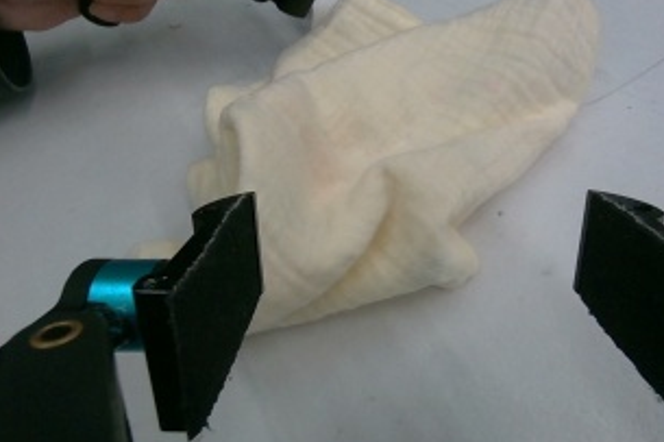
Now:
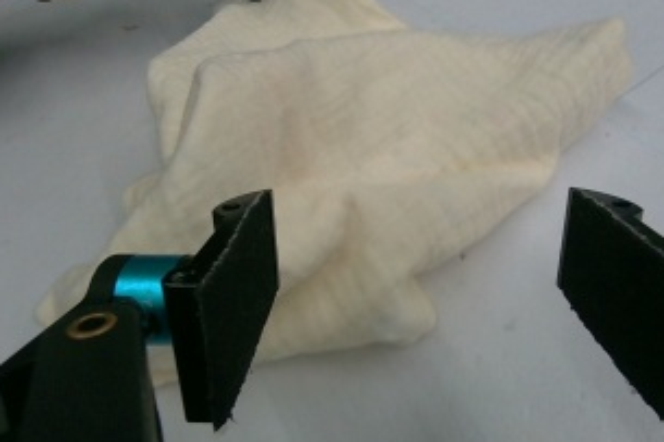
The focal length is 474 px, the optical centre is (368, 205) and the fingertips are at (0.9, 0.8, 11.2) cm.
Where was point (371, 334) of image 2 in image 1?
[425, 278]
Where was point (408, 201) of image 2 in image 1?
[433, 166]
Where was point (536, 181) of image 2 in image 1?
[546, 132]
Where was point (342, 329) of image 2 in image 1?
[399, 279]
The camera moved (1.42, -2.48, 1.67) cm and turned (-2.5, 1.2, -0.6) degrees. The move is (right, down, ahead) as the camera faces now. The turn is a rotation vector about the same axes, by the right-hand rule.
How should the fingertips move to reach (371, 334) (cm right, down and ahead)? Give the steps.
Same point in image 1: (425, 278)
Lens distortion: small
With the camera's turn undone = (425, 278) rotated by (2.5, -1.2, 0.6) degrees = (414, 257)
Disparity in y = 257 - 334 = -77 px
Pixels from centre = 257 - 205 = 52 px
Depth = (focal length · move down - pixels from centre · move ahead) / disparity = (474 · (-2.48) - 52 · 1.67) / (-77) = (-1175.52 - 86.84) / (-77) = -1262.36 / (-77) = 16.4 cm
Right of the camera = (x - centre x) · depth / focal length = (371 - 368) · 16.4 / 474 = 0.1 cm
Down from the camera = (y - centre y) · depth / focal length = (334 - 205) · 16.4 / 474 = 4.5 cm
From the fingertips = (right, down, depth) - fingertips = (0.1, 4.5, 16.4) - (0.9, 0.8, 11.2) = (-0.8, 3.7, 5.2) cm
Between the fingers? no
